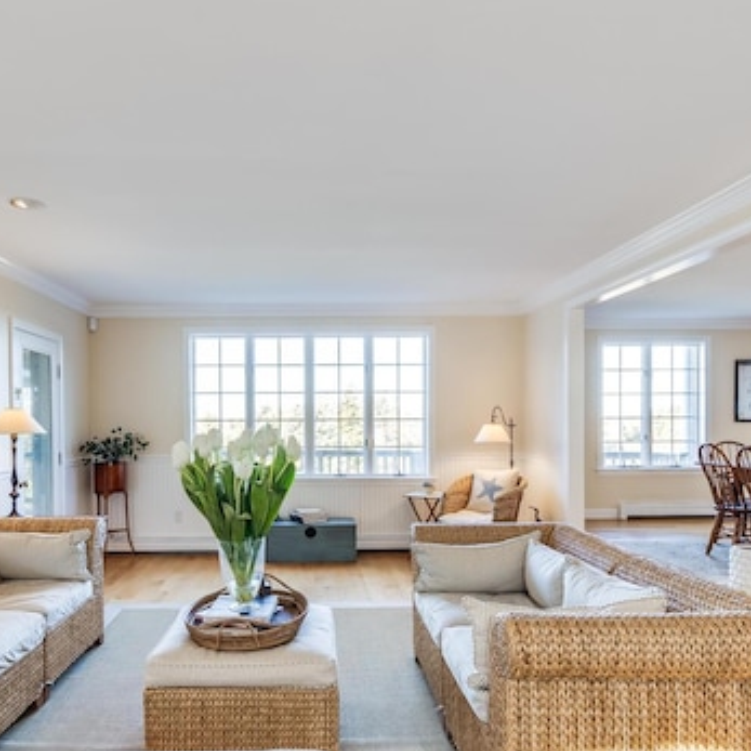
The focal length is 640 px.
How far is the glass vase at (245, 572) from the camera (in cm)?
260.0
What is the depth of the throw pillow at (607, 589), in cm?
222.3
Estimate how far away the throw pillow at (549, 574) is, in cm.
283.0
